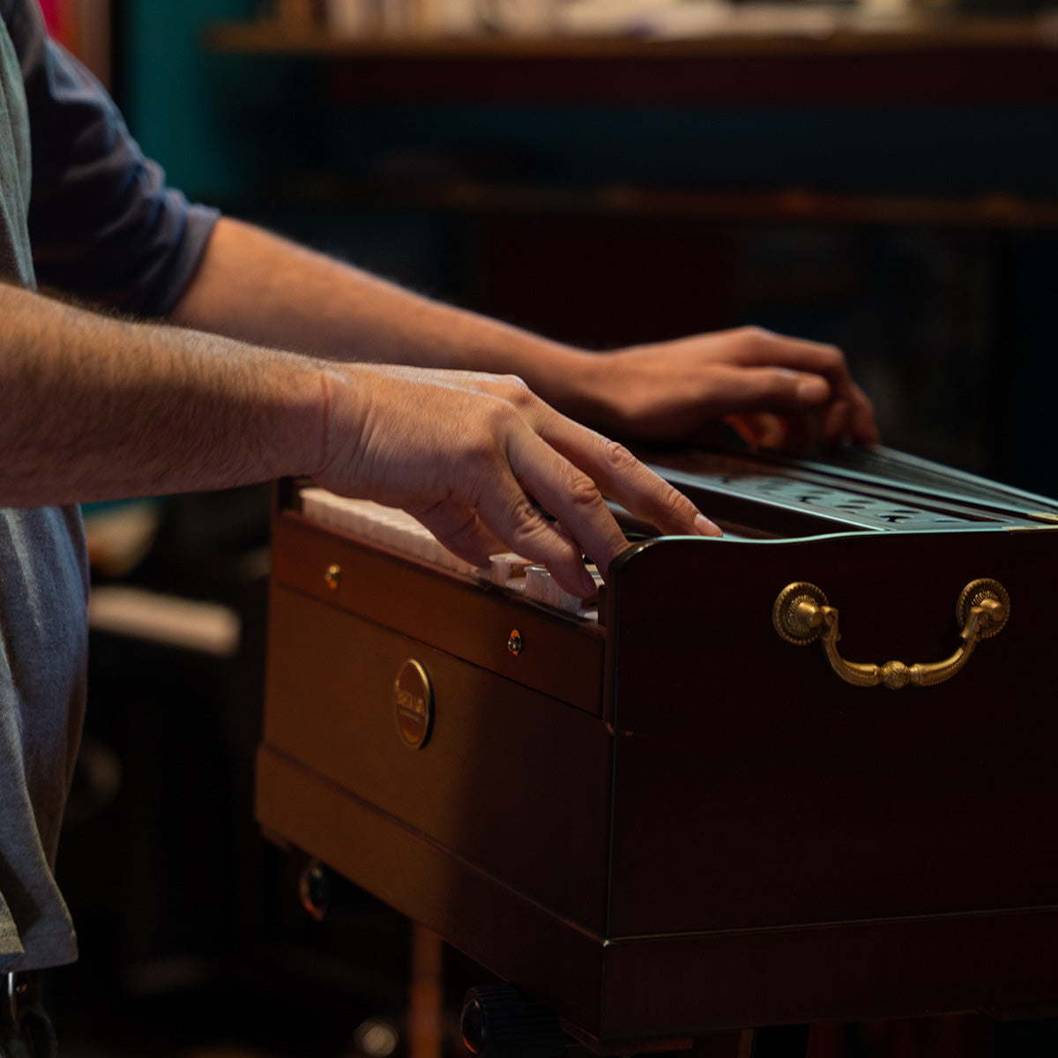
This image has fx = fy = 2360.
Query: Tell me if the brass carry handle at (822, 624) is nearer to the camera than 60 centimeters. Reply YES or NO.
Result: NO
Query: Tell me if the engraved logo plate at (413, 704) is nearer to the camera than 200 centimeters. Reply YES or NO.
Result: YES
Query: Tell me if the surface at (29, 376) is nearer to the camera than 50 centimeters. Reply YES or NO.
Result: NO
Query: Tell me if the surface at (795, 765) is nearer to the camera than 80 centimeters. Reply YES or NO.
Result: NO
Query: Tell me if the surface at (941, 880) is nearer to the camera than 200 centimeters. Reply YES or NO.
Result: YES
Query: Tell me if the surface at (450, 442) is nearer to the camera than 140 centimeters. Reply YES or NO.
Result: YES
